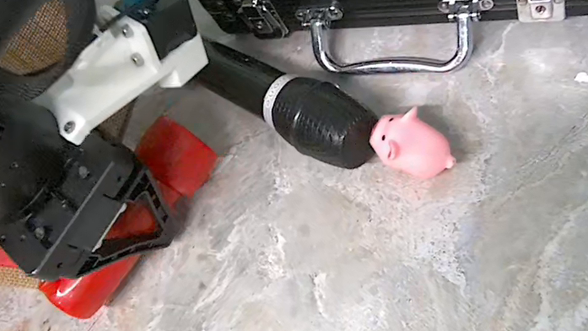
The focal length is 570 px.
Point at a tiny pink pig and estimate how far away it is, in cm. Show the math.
Position in the image: (415, 149)
Edge pixels: (382, 117), (437, 174)
Apparent size = sqrt((437 - 382)**2 + (174 - 117)**2) = 79 px
Actual size ~ 4.4 cm
Distance = focal length * actual size / apparent size = 570 * 4.4 / 79 = 31.7 cm
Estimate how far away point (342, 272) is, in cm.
32.8
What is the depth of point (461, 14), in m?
0.363
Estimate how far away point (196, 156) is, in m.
0.375
